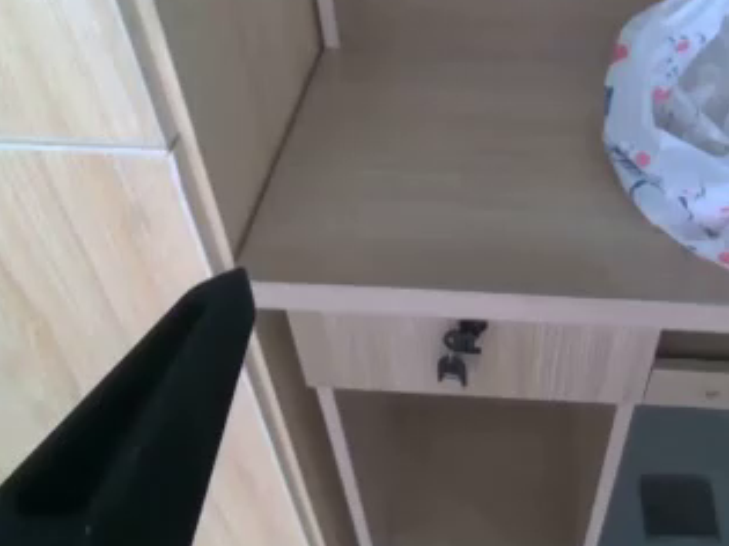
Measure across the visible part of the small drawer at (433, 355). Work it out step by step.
Physical size ≈ 28.6 cm
Opposite edges: (297, 348), (649, 367)
Size in the image = √((649 − 297)² + (367 − 348)²) = 353 px
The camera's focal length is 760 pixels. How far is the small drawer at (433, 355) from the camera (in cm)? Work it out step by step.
Depth = focal length × physical size ÷ size in the image = 760 × 28.6 ÷ 353 = 61.6 cm
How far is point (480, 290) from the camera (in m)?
0.547
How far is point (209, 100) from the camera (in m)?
0.500
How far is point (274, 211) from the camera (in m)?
0.594
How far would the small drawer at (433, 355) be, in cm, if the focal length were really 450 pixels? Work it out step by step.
Depth = focal length × physical size ÷ size in the image = 450 × 28.6 ÷ 353 = 36.5 cm
